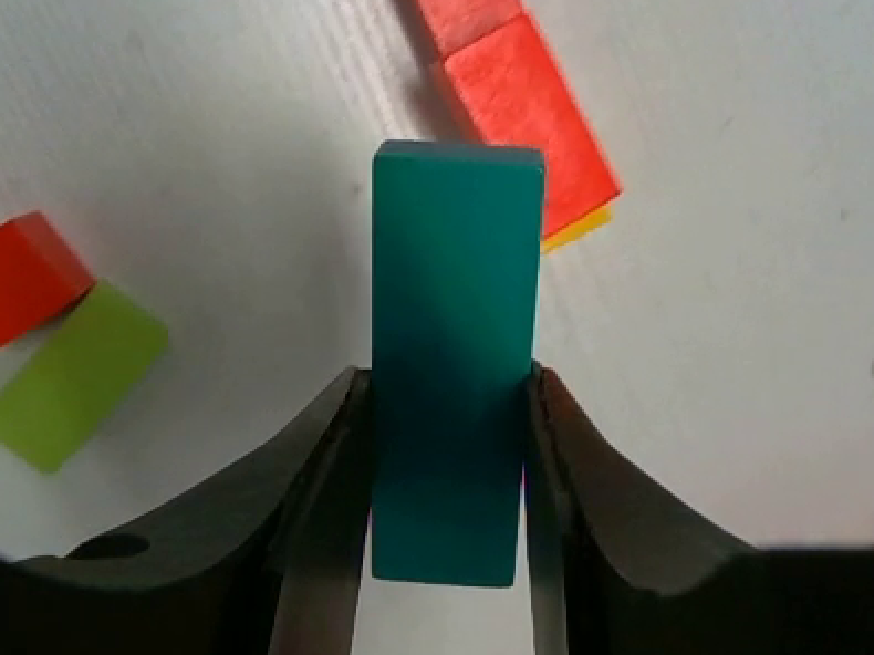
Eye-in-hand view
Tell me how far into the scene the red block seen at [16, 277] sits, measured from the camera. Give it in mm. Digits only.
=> 214
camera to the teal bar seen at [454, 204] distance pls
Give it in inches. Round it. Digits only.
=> 5
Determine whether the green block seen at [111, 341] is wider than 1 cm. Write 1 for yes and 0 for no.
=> 1
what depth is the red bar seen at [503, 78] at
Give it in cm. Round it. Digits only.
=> 20
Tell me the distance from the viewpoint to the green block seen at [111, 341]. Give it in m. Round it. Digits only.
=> 0.23
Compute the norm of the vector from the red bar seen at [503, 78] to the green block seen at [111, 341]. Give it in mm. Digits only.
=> 126
